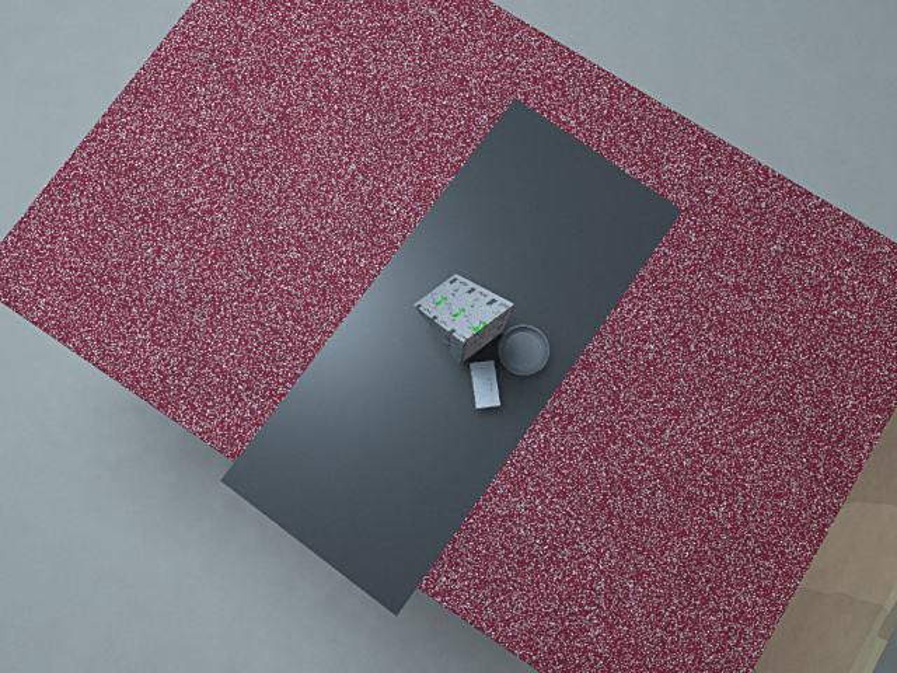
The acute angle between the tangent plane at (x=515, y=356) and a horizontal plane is 1°.
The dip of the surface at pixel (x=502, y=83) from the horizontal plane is 0°.
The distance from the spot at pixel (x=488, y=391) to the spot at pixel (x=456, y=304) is 5 inches.
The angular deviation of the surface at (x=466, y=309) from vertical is 31°.
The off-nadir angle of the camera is 10°.
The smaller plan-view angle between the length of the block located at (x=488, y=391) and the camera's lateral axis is 82°.
